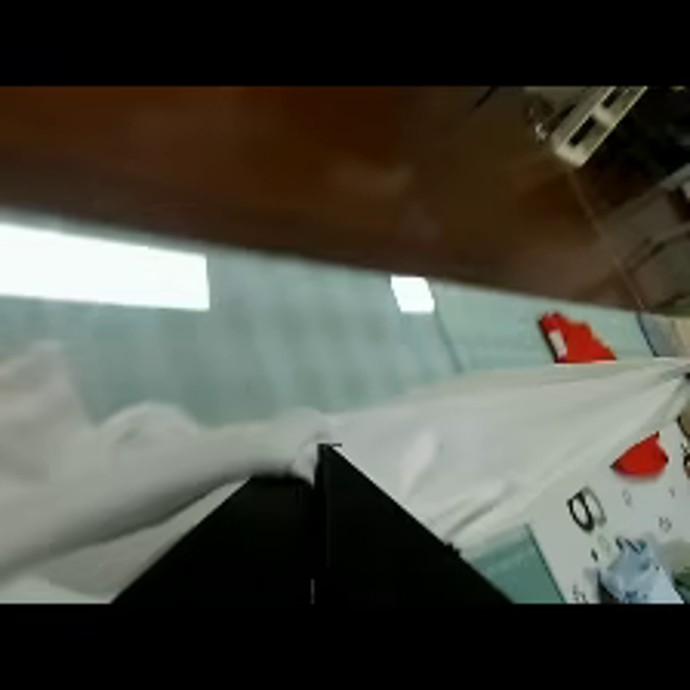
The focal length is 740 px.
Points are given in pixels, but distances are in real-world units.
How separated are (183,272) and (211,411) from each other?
15.9 cm

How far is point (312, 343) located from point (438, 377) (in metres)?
0.23

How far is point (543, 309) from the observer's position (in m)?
1.37

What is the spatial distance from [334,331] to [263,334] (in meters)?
0.12

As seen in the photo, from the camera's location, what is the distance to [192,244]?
79.7cm

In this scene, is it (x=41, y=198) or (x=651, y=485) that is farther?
(x=651, y=485)

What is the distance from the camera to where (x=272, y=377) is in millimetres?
780

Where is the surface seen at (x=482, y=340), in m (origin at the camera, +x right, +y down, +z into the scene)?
(0.248, -0.026, 1.142)

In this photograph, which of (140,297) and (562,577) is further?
(562,577)

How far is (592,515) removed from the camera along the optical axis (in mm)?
1099

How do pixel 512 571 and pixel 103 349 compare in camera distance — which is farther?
pixel 512 571

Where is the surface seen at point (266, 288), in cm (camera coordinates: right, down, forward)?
(-6.3, -7.9, 84.6)

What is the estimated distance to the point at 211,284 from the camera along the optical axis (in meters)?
0.79

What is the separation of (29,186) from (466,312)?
692 millimetres

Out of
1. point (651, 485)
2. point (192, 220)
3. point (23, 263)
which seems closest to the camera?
point (23, 263)

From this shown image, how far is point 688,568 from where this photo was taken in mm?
1220

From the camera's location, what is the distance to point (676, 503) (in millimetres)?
1319

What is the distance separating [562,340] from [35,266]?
3.185 ft

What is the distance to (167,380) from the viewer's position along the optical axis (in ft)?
2.24

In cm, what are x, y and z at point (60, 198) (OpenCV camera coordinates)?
(-24.5, -14.9, 69.4)

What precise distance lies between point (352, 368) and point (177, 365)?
0.25 m

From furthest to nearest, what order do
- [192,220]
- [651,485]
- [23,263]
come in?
[651,485] → [192,220] → [23,263]

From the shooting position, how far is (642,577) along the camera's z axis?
107.8 cm
